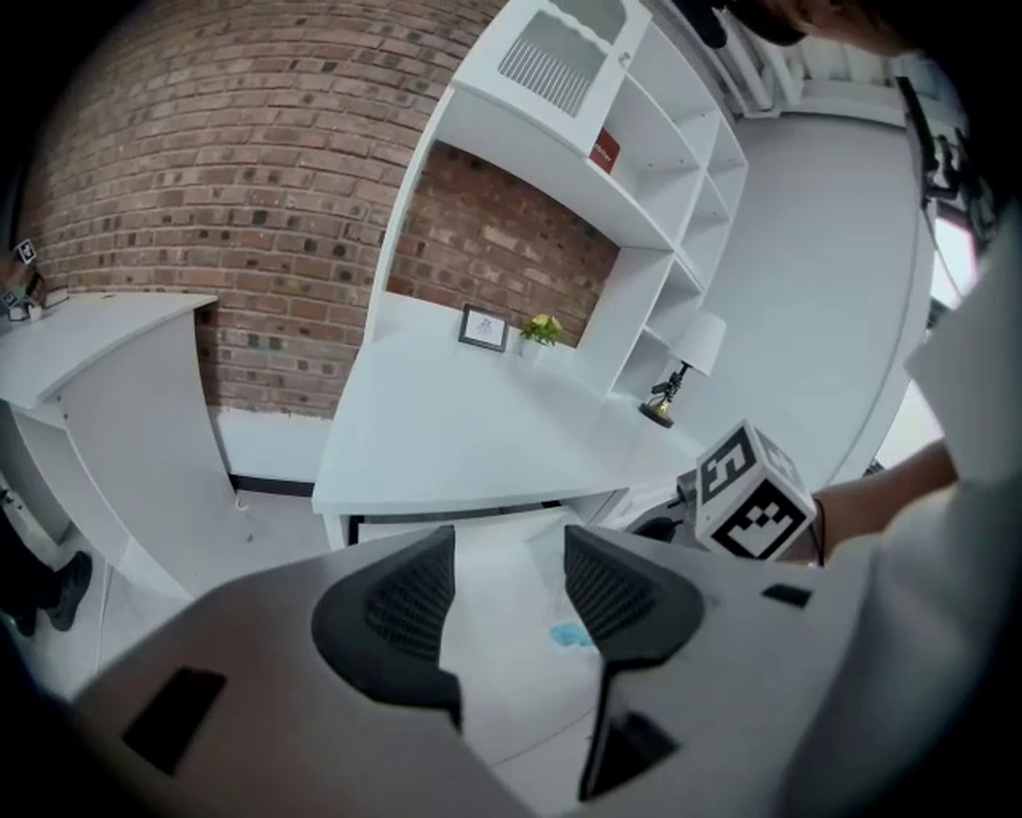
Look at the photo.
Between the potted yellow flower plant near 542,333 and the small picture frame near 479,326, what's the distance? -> around 19.4 cm
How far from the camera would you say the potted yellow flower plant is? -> around 73.3 cm
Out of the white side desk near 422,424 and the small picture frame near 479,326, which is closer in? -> the white side desk
